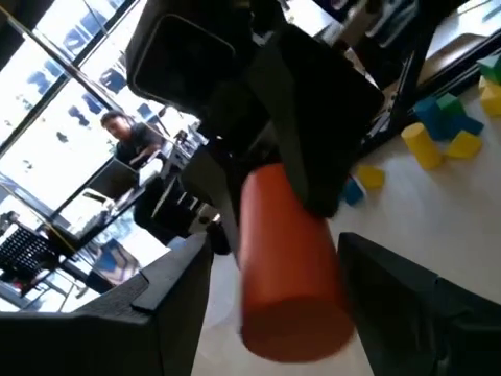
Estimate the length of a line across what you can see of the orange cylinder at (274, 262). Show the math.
Physical span ~ 2.5 cm
Opposite edges: (239, 263), (338, 262)
Span in pixels = sqrt((338 - 239)**2 + (263 - 262)**2) = 99 px
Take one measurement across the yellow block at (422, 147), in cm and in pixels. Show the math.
Physical span ~ 6.5 cm
Opposite edges: (409, 125), (434, 166)
Span in pixels = sqrt((434 - 409)**2 + (166 - 125)**2) = 48 px
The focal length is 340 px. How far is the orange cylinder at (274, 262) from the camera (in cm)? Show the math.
Distance = focal length * physical span / span in pixels = 340 * 2.5 / 99 = 8.6 cm
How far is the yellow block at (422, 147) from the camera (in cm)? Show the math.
Distance = focal length * physical span / span in pixels = 340 * 6.5 / 48 = 46.0 cm
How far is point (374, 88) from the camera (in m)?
0.144
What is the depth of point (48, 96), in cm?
325.3
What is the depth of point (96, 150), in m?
3.483
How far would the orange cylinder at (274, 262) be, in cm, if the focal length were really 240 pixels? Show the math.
Distance = focal length * physical span / span in pixels = 240 * 2.5 / 99 = 6.1 cm
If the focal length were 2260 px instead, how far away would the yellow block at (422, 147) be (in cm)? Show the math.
Distance = focal length * physical span / span in pixels = 2260 * 6.5 / 48 = 306.0 cm
